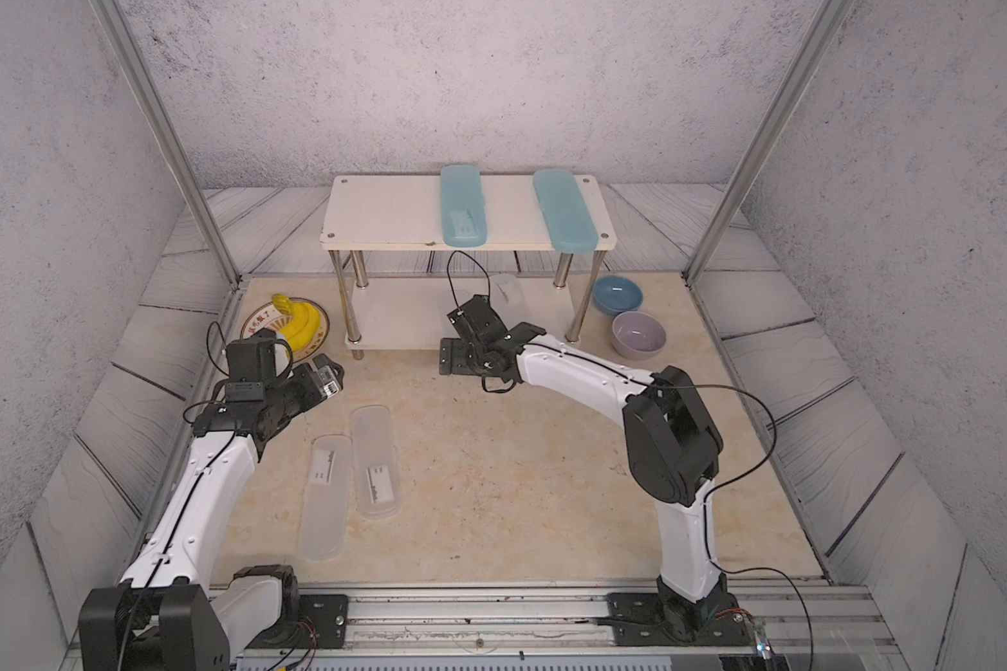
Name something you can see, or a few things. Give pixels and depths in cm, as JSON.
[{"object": "decorated round plate", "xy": [265, 316], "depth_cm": 114.5}, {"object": "aluminium base rail", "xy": [810, 630], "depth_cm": 72.0}, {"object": "yellow toy banana bunch", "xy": [300, 325], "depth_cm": 106.5}, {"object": "blue ceramic bowl", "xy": [614, 295], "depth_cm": 116.9}, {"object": "lilac ceramic bowl", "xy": [636, 335], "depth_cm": 107.7}]
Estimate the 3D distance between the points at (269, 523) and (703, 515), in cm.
68.0
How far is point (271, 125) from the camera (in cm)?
97.3
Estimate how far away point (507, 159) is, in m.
1.037
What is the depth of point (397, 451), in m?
0.927
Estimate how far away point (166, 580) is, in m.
0.411
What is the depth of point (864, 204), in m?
0.769
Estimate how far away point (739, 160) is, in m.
1.030
